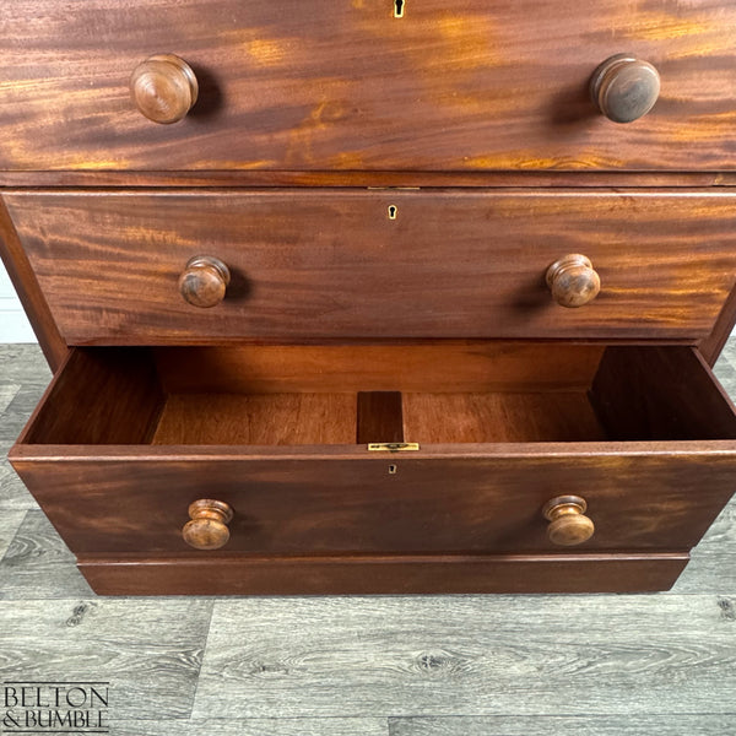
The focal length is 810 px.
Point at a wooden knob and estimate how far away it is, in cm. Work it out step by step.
Location: (624, 87)
Edge pixels: (593, 98), (659, 77)
Size in pixels = sqrt((659 - 593)^2 + (98 - 77)^2) = 69 px
True size ≈ 5.6 cm
Distance = focal length * true size / size in pixels = 810 * 5.6 / 69 = 65.7 cm
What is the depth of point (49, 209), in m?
0.745
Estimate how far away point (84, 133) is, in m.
0.705
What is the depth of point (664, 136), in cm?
70.4
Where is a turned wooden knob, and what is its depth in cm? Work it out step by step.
Location: (163, 88)
Edge pixels: (150, 57), (177, 122)
Size in pixels = sqrt((177 - 150)^2 + (122 - 57)^2) = 70 px
True size ≈ 5.6 cm
Distance = focal length * true size / size in pixels = 810 * 5.6 / 70 = 64.8 cm
